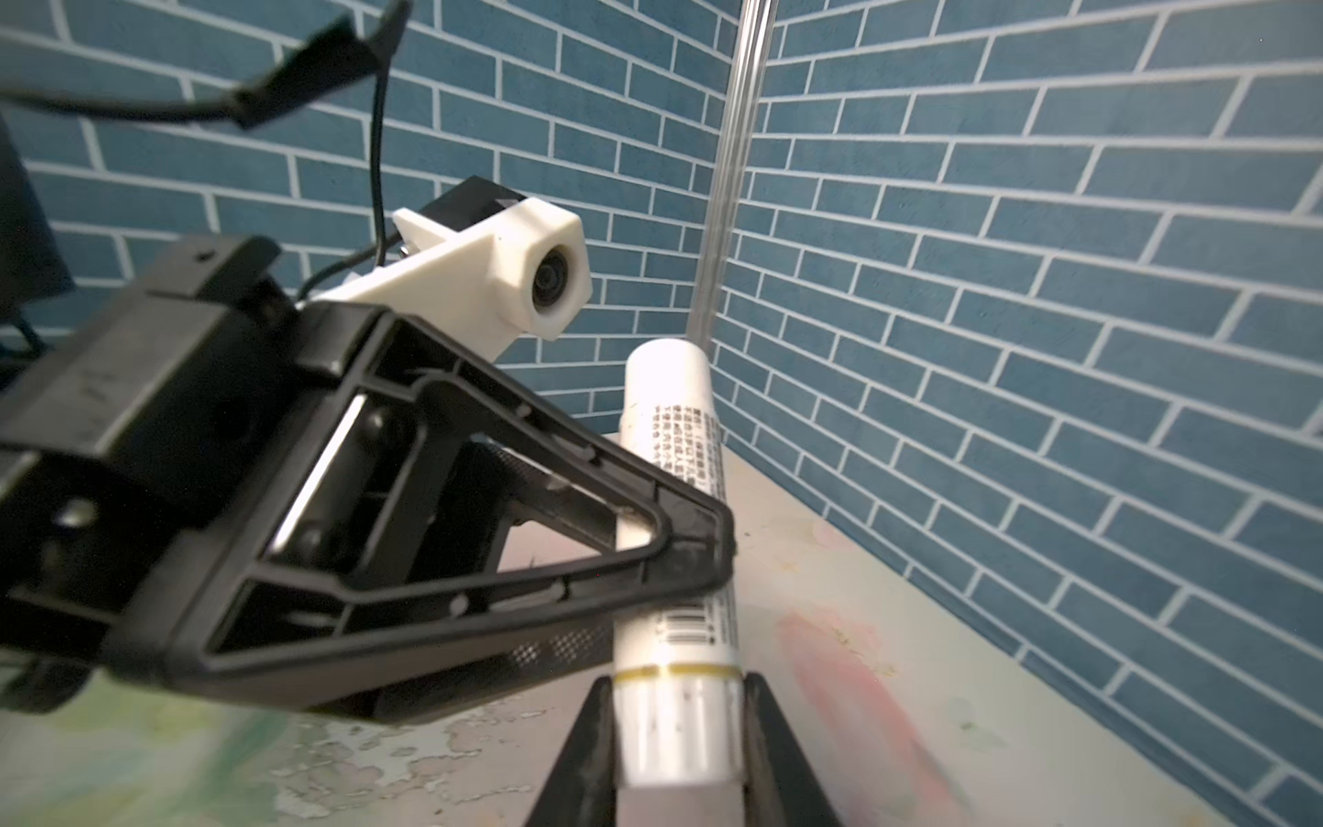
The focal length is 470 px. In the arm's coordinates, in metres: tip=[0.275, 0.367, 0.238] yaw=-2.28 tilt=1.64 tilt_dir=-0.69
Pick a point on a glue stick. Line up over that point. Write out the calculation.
Glue stick: pixel (676, 429)
Going straight down, the gripper lands at: (667, 700)
Offset right in the picture: about -0.005 m
Offset up in the picture: about 0.032 m
Picture right, in the arm's axes = (cos(yaw), sin(yaw)) = (cos(-2.28), sin(-2.28)) = (-0.651, -0.759)
Picture up, in the arm's axes = (-sin(yaw), cos(yaw)) = (0.759, -0.651)
Move = offset right * picture right + offset up * picture up = -0.005 * (-0.651, -0.759) + 0.032 * (0.759, -0.651) = (0.028, -0.017) m
New position = tip + move = (0.275, 0.367) + (0.028, -0.017) = (0.303, 0.350) m
Distance to move = sqrt(0.028^2 + (-0.017)^2) = 0.033 m
Lined up before the move (within 0.02 m)? 0.033 >= 0.02, so no
